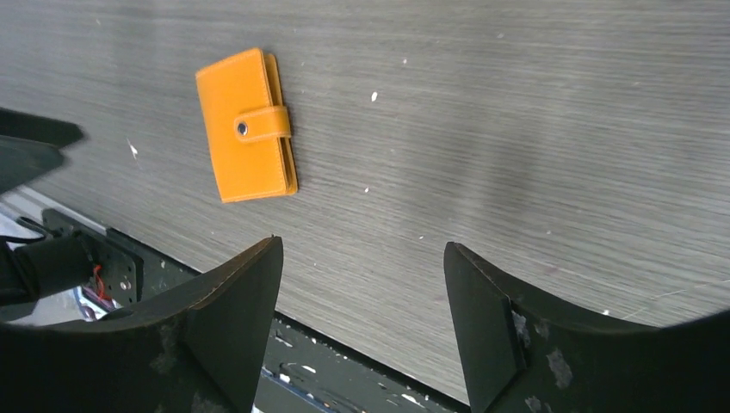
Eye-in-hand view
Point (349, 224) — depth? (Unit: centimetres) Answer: 27.0 cm.
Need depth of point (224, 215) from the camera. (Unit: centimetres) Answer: 33.0 cm.
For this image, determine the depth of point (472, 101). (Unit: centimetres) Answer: 21.3 cm.
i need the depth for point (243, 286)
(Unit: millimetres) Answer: 106 mm.
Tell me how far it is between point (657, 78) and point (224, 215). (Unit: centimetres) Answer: 31.4 cm.
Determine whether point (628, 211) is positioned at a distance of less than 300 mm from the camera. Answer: Yep.
